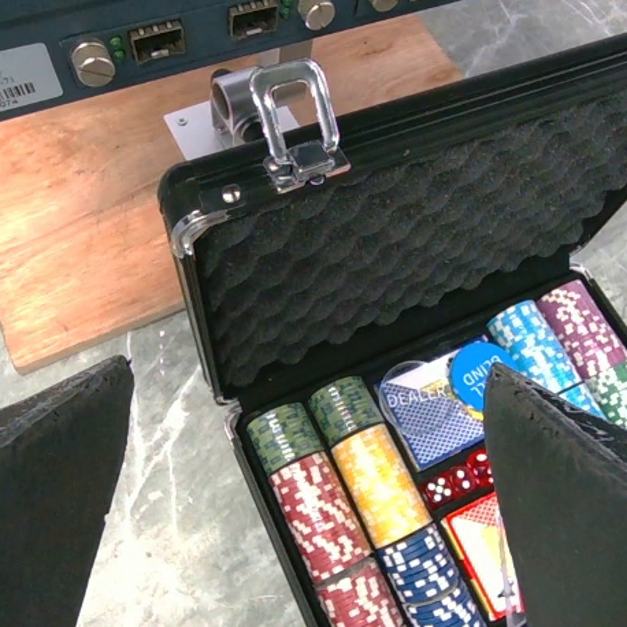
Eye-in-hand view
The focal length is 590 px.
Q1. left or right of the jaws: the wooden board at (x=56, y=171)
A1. left

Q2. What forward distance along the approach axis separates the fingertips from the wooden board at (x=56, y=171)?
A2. 29.0 cm

